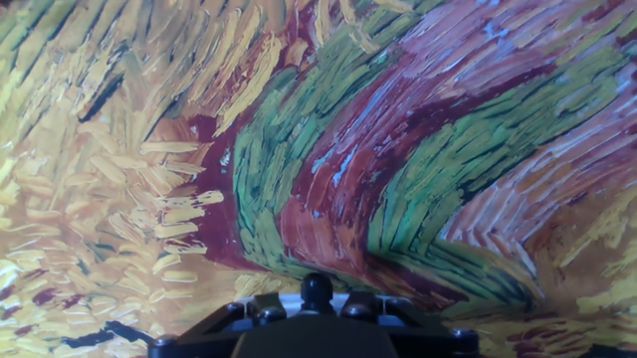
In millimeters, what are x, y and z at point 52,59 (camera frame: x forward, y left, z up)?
(426, 254, 110)

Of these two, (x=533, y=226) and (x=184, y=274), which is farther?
(x=184, y=274)

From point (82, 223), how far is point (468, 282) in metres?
0.370

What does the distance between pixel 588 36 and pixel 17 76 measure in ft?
1.731

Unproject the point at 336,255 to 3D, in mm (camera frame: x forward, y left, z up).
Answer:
(425, -14, -75)

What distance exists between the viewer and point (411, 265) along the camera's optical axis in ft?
1.373

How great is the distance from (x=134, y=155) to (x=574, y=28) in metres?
0.417

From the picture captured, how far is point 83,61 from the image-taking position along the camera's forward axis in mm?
424

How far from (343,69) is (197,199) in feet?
0.608

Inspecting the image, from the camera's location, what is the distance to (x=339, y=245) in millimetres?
424

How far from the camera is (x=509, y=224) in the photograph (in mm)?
408

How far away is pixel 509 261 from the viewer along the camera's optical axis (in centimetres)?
41.0

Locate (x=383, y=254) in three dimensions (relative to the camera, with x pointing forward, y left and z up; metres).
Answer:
(0.420, -0.058, -0.073)

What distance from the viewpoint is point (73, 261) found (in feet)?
1.440

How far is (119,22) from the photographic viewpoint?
1.376 ft

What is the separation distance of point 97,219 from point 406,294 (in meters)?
0.304

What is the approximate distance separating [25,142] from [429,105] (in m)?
0.385

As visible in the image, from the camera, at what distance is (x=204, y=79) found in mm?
424

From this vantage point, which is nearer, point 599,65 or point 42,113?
point 599,65

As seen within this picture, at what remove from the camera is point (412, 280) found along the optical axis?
419mm

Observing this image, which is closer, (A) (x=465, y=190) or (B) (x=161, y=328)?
(A) (x=465, y=190)
